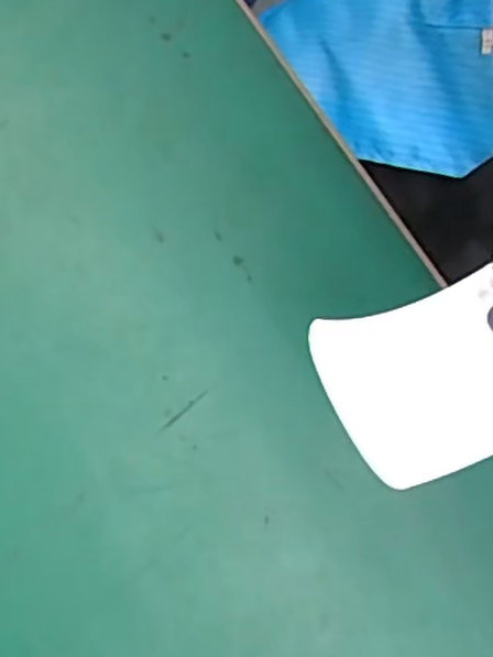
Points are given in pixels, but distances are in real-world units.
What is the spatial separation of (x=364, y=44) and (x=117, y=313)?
26.0 cm

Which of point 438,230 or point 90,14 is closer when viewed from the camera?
point 90,14

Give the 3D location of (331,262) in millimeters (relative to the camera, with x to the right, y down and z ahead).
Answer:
(37, -29, 356)

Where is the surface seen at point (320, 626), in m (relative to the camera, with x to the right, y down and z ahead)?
(0.030, 0.115, 0.342)

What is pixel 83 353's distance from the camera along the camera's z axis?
35.3cm

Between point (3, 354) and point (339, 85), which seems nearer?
point (3, 354)

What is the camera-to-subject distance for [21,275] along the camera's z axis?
356 millimetres

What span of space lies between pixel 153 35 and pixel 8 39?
0.215 ft

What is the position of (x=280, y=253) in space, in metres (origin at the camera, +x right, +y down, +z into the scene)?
(0.015, -0.033, 0.358)

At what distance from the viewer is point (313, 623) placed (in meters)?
0.341

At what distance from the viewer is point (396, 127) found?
497mm

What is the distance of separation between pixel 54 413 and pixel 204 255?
0.292 feet

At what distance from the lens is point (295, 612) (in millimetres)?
341

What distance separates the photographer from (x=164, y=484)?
13.60 inches

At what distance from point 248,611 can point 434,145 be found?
287mm

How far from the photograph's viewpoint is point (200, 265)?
0.358m

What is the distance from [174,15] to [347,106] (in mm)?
170

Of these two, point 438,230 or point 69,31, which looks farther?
point 438,230

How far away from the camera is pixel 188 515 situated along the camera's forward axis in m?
0.343

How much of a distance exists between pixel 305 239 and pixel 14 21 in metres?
0.167

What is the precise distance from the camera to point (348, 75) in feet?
1.672
